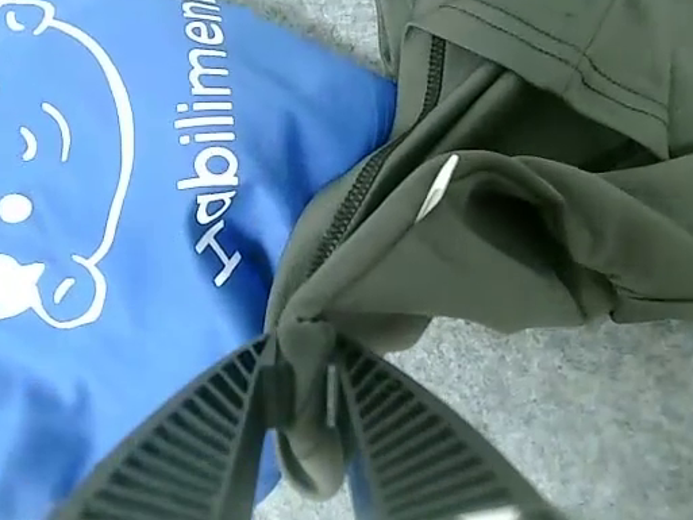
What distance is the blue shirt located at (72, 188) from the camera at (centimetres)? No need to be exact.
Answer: roughly 20 cm
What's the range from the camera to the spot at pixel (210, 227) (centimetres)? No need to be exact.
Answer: roughly 21 cm
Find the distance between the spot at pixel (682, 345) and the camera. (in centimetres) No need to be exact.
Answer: roughly 24 cm
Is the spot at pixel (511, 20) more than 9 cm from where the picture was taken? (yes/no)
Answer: yes
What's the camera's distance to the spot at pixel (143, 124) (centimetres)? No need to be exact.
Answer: roughly 20 cm
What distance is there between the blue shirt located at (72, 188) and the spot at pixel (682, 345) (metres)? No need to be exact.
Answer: roughly 0.23 m
